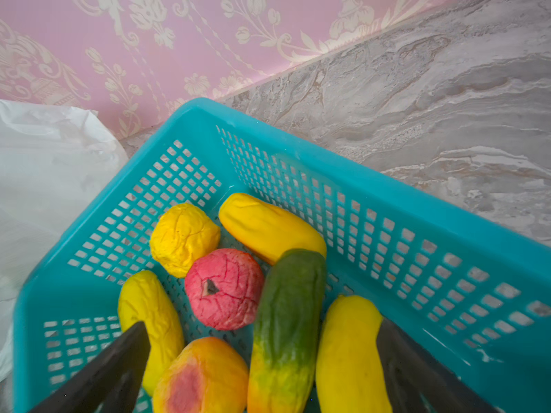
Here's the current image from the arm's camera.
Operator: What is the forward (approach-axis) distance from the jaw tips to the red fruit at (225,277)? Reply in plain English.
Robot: Around 9.1 cm to go.
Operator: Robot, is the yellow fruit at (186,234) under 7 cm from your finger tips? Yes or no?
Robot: No
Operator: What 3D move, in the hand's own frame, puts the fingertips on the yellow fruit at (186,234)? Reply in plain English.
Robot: The TCP reaches the yellow fruit at (186,234) after a tool-frame translation of 7.7 cm to the left, 4.8 cm down and 14.1 cm forward.
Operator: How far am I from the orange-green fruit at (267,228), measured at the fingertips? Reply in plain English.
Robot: Around 12.8 cm to the orange-green fruit at (267,228).
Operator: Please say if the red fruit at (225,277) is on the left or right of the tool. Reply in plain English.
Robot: Left for the red fruit at (225,277).
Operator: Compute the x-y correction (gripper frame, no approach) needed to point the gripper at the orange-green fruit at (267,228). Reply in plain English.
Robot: The gripper should go 0.6 cm to the right and 3.1 cm down.
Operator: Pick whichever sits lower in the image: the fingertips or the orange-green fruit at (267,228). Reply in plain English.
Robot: The fingertips are lower in the image.
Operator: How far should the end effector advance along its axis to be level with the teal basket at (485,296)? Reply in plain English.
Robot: Still 2.5 cm.
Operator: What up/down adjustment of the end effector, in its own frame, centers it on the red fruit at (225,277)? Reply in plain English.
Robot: The TCP, moving up or down in the gripper frame to center on the red fruit at (225,277), needs to go 5.6 cm down.
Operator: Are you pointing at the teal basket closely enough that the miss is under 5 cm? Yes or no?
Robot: No
